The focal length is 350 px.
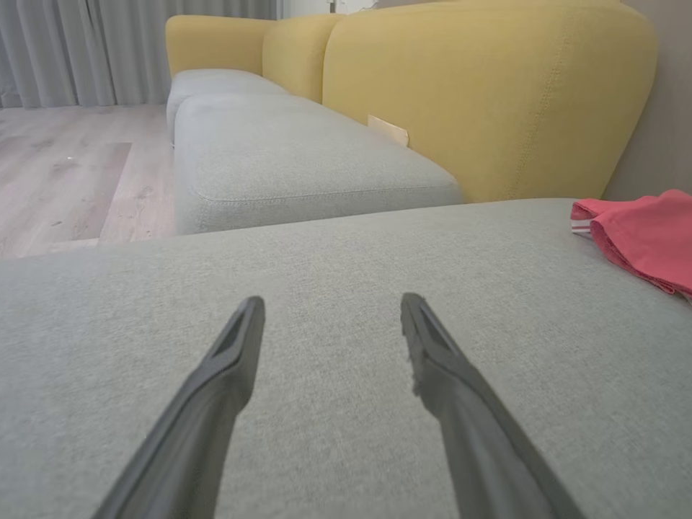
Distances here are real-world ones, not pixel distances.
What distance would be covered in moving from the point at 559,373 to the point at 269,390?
0.187 metres

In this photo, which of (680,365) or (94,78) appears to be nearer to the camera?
(680,365)

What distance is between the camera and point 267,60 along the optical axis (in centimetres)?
235.6

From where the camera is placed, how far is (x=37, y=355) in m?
0.204

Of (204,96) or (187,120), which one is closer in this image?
(187,120)

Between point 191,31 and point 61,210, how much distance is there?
173.9cm

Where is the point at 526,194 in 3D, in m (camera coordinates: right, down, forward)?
(0.360, -0.130, 0.720)

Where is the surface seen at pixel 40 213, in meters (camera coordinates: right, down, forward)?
(-1.081, -0.164, 1.175)

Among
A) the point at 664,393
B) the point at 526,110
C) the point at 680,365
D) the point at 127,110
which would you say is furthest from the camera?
the point at 127,110

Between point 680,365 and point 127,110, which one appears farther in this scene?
point 127,110

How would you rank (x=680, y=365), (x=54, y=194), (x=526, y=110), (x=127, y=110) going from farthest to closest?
(x=127, y=110), (x=54, y=194), (x=526, y=110), (x=680, y=365)

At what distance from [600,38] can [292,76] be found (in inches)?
60.04

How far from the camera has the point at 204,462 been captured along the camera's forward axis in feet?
0.199

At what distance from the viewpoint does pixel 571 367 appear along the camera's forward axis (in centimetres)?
23.6

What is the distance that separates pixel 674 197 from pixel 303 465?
44.3 centimetres

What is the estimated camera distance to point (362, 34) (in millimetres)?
1200

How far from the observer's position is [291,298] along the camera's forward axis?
27.0 centimetres

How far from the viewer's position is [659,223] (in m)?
0.357

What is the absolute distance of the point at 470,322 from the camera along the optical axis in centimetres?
26.2

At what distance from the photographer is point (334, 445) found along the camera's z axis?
6.89 inches

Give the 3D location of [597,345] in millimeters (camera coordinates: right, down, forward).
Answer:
(183, 63, 257)

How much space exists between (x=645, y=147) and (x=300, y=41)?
1458 mm

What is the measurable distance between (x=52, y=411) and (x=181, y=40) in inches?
110.69
